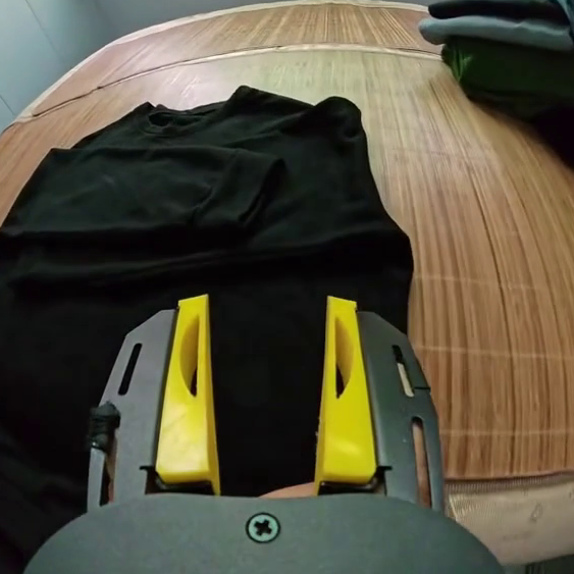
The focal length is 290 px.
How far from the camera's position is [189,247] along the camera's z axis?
292 mm

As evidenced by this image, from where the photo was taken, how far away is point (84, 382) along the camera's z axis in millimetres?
230

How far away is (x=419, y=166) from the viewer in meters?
0.349

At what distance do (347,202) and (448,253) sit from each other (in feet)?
0.404

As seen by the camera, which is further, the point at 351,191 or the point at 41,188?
the point at 41,188

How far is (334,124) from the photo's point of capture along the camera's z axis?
1.238 feet

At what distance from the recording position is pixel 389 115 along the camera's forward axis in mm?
414

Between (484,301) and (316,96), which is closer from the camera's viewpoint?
(484,301)

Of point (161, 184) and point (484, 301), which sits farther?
point (161, 184)

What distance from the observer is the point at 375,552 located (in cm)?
3.6

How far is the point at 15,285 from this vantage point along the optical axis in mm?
299

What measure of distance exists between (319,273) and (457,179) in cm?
24.3

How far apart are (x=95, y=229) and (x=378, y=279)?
35.1cm

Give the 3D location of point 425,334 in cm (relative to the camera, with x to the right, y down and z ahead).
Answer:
(12.7, 4.1, 24.2)

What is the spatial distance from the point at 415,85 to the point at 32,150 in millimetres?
999

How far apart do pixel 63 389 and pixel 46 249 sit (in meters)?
0.225

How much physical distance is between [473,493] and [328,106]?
19.60 inches

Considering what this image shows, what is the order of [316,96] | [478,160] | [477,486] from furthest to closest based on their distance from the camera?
[316,96] → [478,160] → [477,486]

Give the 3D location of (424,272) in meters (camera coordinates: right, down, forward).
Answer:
(0.140, -0.016, 0.274)

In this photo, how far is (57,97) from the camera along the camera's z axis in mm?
788

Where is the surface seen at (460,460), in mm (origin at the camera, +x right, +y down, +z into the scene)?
(146, 137, 183)

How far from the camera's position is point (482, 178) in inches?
12.99

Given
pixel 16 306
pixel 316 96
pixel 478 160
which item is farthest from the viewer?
pixel 316 96
